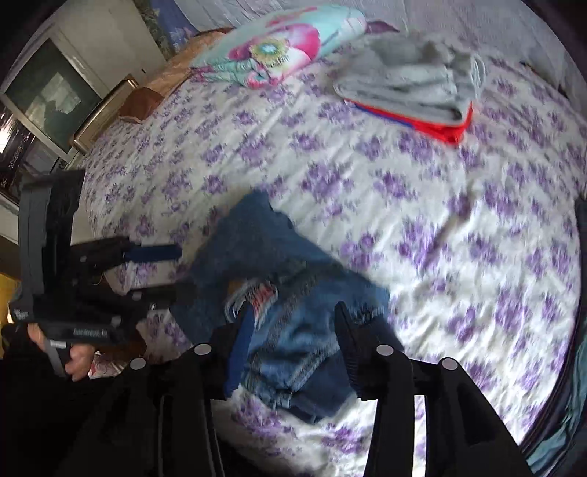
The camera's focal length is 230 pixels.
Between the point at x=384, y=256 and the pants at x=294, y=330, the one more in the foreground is the pants at x=294, y=330.
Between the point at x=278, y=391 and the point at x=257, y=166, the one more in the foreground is the point at x=278, y=391.
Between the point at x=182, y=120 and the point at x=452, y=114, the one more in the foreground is the point at x=452, y=114.
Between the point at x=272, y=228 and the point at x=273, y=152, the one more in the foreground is the point at x=272, y=228.
